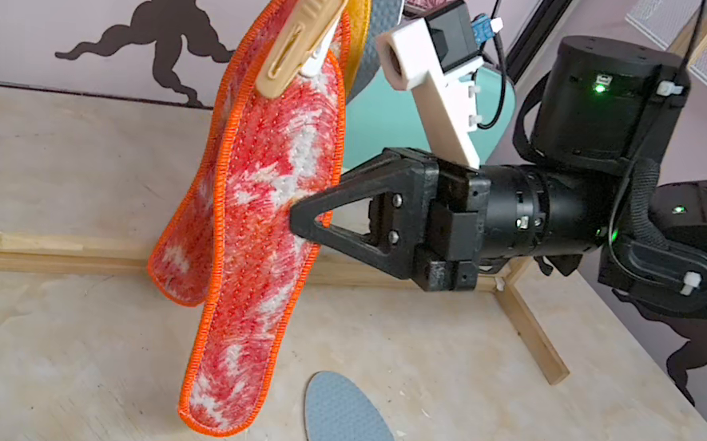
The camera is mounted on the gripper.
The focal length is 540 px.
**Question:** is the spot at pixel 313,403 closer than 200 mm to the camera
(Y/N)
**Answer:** N

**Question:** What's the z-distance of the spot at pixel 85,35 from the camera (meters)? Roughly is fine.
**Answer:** about 0.63 m

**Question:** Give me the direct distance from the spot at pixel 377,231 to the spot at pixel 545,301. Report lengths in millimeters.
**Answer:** about 493 mm

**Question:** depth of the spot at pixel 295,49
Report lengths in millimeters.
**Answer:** about 297 mm

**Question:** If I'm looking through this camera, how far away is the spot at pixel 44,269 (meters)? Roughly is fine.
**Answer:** about 0.42 m

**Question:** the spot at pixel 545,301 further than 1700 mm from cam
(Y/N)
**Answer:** N

